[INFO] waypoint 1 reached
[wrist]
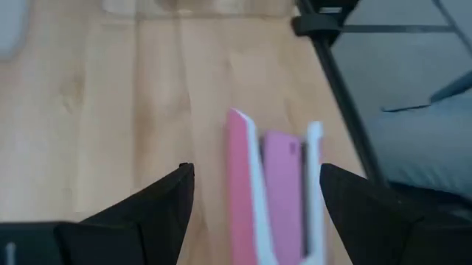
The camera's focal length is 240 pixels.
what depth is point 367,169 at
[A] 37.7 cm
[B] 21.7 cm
B
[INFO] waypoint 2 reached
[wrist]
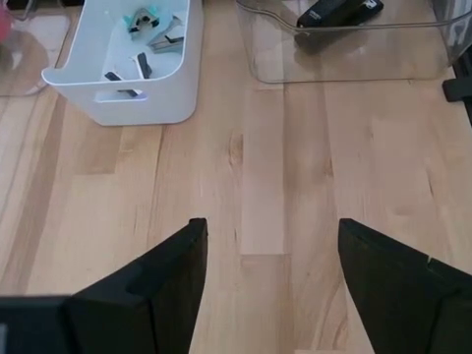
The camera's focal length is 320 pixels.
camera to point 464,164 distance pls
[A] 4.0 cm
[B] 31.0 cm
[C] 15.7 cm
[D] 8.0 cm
B
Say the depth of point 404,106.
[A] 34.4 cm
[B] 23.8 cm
A
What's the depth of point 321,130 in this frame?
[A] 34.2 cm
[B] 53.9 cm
A
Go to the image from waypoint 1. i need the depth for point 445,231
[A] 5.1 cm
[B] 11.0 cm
A
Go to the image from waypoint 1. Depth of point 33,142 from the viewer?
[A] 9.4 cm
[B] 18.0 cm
B
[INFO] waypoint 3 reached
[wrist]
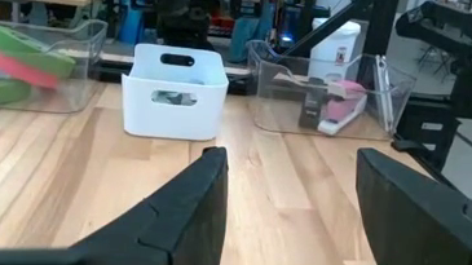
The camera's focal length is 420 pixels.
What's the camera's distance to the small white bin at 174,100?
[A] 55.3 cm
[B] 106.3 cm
A
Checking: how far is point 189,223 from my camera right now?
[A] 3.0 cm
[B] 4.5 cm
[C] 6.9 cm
C
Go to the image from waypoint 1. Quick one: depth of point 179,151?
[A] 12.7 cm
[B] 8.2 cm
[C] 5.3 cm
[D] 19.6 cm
D
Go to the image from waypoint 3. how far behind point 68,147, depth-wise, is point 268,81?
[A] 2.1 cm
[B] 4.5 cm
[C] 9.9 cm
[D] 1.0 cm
C
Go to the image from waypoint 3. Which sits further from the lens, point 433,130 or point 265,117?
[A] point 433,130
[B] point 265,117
A
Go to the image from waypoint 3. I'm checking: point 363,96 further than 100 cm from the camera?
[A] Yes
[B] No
B
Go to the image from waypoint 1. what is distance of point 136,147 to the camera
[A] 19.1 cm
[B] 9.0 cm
A
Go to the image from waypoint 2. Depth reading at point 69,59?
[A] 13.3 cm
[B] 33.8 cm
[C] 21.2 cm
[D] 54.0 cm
B
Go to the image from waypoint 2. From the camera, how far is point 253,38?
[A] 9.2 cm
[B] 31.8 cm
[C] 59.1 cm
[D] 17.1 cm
B
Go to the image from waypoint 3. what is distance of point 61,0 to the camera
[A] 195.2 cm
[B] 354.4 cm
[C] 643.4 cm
A
